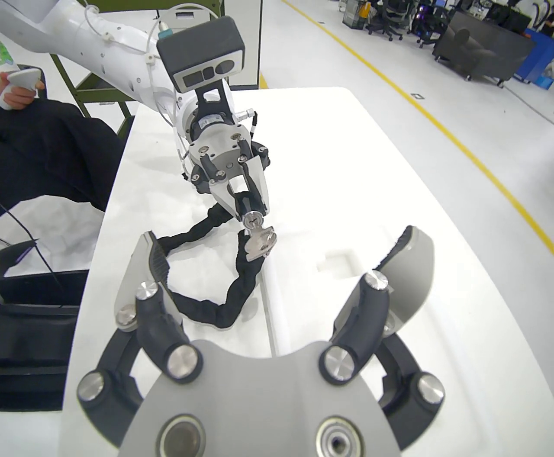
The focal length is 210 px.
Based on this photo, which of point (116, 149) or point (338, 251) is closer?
point (338, 251)

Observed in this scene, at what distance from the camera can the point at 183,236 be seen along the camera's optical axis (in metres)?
0.310

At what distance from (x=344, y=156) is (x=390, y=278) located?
1.344 feet

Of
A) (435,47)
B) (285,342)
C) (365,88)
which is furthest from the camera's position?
(435,47)

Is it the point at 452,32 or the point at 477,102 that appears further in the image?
the point at 452,32

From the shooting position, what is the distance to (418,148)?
1579 mm

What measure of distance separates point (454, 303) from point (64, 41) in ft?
2.212

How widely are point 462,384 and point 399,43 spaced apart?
478.3 centimetres

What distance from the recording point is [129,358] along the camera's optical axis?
72 millimetres

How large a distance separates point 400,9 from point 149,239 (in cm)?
538.7

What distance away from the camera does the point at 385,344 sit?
0.074 metres

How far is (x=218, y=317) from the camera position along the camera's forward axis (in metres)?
0.246

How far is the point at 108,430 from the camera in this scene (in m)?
0.051

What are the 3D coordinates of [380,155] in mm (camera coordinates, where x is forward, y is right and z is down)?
(441, 241, -147)

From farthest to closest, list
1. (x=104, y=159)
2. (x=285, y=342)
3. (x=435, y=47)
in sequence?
1. (x=435, y=47)
2. (x=104, y=159)
3. (x=285, y=342)

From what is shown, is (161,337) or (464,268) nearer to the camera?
(161,337)

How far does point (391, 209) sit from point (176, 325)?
384mm

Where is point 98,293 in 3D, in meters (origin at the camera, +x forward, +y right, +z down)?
(0.272, -0.233, 0.097)

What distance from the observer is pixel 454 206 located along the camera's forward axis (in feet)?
4.116

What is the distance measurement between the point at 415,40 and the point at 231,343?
5.459 m

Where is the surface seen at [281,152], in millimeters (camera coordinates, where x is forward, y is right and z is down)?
(435, 23, -146)

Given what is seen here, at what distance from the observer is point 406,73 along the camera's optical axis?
2455mm

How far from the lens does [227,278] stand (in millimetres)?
290
